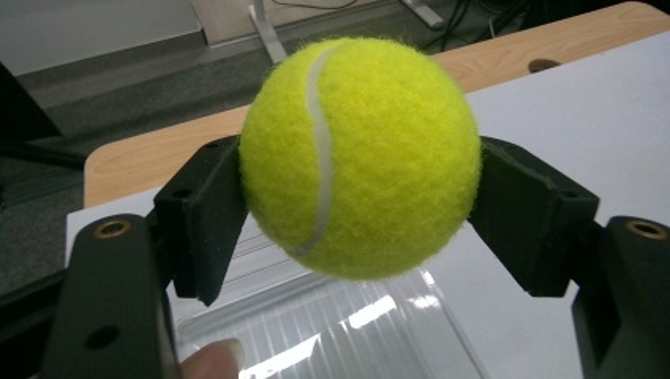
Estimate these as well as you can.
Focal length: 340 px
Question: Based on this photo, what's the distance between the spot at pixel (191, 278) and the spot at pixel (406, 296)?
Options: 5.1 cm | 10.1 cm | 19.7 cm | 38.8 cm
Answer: 19.7 cm

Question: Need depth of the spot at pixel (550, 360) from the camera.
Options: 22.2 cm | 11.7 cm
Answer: 22.2 cm

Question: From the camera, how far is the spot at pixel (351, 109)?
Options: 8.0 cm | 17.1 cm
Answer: 8.0 cm

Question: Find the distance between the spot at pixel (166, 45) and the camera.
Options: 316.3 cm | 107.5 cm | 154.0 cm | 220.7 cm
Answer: 154.0 cm

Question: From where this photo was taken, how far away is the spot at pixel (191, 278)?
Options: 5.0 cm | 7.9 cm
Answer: 7.9 cm

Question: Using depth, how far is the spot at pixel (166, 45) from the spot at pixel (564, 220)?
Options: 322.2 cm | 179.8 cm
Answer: 179.8 cm

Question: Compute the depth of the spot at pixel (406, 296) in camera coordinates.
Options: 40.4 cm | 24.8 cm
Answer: 24.8 cm

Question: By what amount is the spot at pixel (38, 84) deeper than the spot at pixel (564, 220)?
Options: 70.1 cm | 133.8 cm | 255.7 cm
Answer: 133.8 cm

